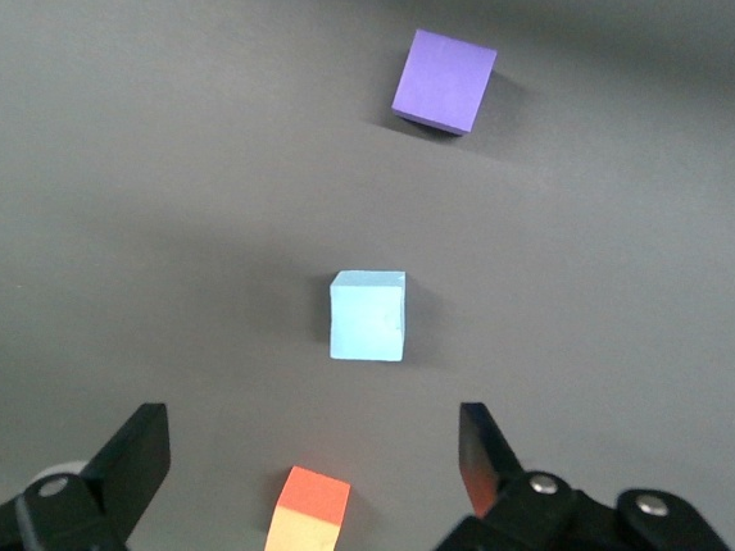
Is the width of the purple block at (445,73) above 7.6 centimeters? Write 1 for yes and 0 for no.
0
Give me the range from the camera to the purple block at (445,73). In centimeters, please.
36.4 centimeters
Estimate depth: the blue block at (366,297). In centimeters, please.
40.2 centimeters
